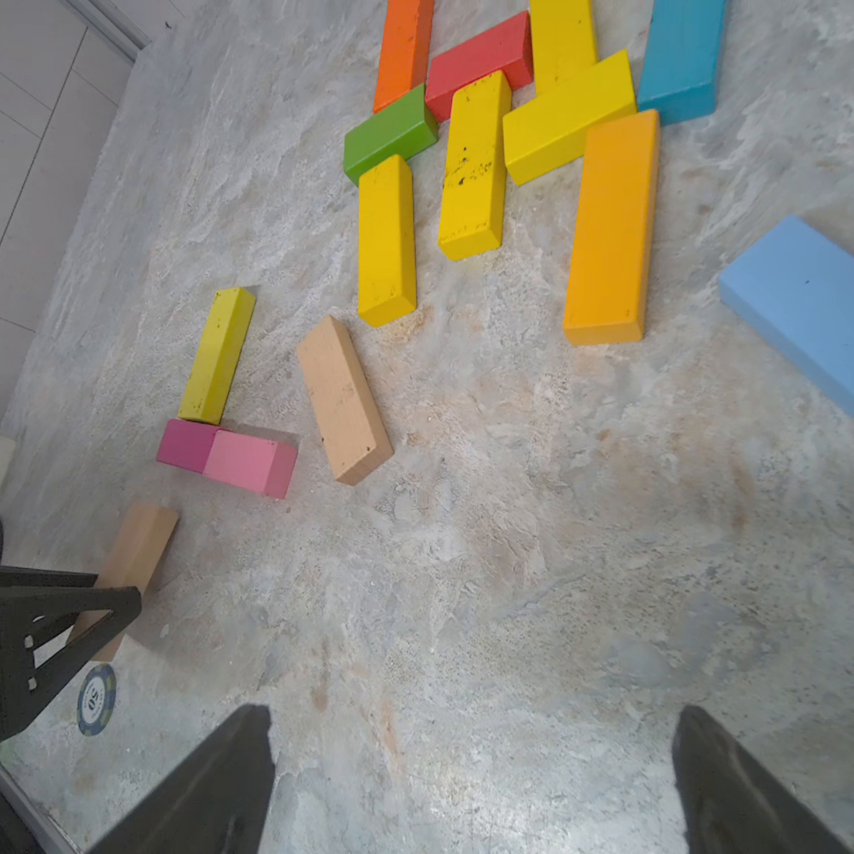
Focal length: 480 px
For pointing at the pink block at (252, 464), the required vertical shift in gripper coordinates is down.
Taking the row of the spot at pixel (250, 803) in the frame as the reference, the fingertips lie above it.
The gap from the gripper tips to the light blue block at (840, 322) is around 154 mm.
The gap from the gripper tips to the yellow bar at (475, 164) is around 238 mm.
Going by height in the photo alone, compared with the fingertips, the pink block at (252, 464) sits higher.
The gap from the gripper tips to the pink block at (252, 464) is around 222 mm.
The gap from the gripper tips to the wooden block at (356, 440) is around 164 mm.
